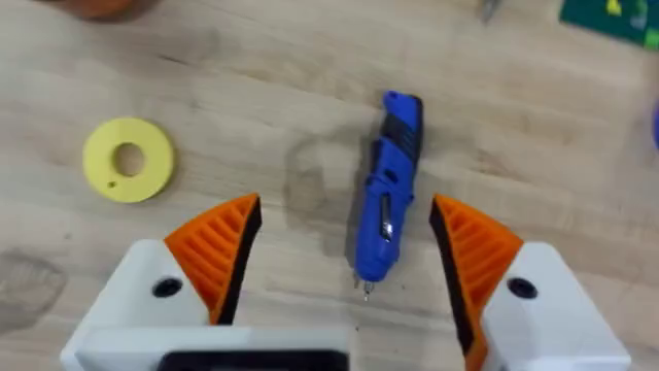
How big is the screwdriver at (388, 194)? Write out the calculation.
True size ≈ 22.3 cm
Edge pixels: (372, 291), (405, 94)
Apparent size = √((405 − 372)² + (291 − 94)²) = 200 px
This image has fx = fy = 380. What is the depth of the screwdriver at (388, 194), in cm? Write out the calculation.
Distance from the camera = focal length × true size ÷ apparent size = 380 × 22.3 ÷ 200 = 42.4 cm
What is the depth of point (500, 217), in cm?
44.2
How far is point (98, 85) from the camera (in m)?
0.401
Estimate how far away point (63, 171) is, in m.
0.404
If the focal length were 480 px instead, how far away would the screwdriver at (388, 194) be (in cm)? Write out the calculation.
Distance from the camera = focal length × true size ÷ apparent size = 480 × 22.3 ÷ 200 = 53.5 cm
